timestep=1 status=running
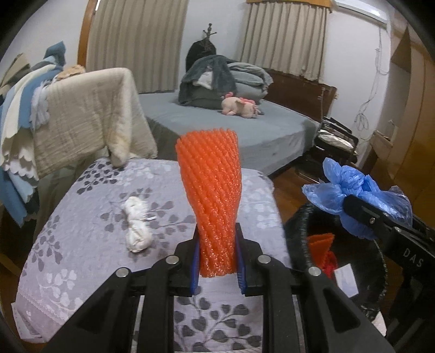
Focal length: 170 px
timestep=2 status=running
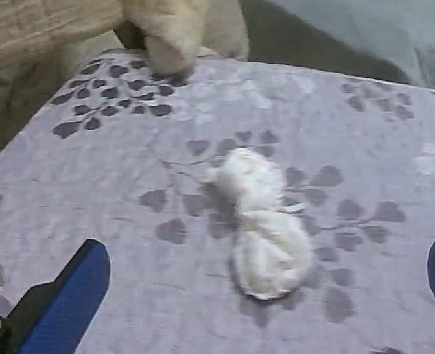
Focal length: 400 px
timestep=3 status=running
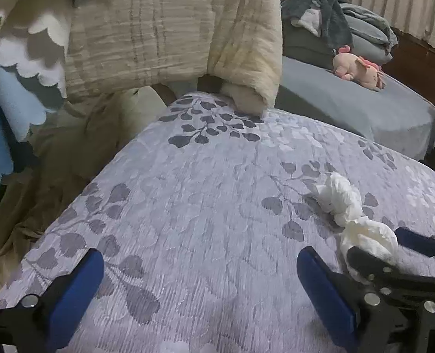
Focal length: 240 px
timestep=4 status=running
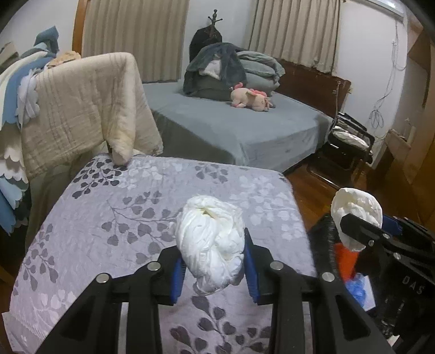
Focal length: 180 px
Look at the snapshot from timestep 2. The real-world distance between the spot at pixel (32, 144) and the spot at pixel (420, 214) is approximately 36.5 cm.
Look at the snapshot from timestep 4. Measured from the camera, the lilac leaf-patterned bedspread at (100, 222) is 27.6 cm away.
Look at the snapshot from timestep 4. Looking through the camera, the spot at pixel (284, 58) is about 200.2 cm away.
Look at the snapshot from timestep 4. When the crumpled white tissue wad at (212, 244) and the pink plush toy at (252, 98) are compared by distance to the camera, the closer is the crumpled white tissue wad.
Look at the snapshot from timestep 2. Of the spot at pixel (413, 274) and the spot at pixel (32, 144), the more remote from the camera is the spot at pixel (32, 144).
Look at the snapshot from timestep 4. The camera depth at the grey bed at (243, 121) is 91.3 cm.
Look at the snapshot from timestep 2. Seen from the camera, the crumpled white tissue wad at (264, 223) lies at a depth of 25.3 cm.
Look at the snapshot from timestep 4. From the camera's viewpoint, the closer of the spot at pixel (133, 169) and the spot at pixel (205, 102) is the spot at pixel (133, 169).
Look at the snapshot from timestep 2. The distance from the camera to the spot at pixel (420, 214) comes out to 30.0 cm.
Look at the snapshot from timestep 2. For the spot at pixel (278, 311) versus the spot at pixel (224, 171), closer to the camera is the spot at pixel (278, 311).
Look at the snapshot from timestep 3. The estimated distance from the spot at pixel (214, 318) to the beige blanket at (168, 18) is 38.2 cm.
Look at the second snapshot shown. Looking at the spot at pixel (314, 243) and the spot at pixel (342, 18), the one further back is the spot at pixel (342, 18).
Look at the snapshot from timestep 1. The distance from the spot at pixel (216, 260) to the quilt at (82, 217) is 36.6 cm.
